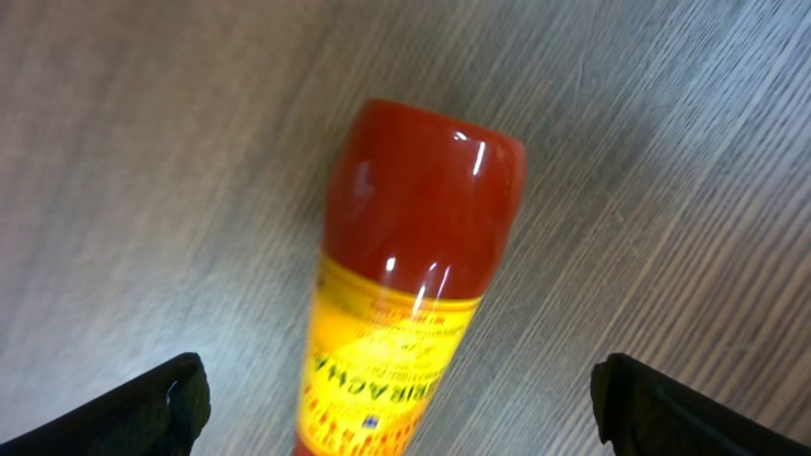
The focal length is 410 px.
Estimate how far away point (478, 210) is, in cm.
12.5
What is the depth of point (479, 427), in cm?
19.8
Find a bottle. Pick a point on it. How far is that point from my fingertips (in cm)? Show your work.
Where the fingertips would meet: at (402, 374), depth ≈ 9.5 cm
Bottle: at (426, 184), depth ≈ 11.7 cm
Forward = object depth − fingertip depth = 11.7 − 9.5 = 2.2 cm
Right of the fingertips ≈ 0.6 cm
Down from the fingertips ≈ -4.6 cm
Total distance = √(forward² + right² + down²) = √(2.2² + 0.6² + (-4.6)²) = 5.1 cm
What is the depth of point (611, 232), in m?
0.184
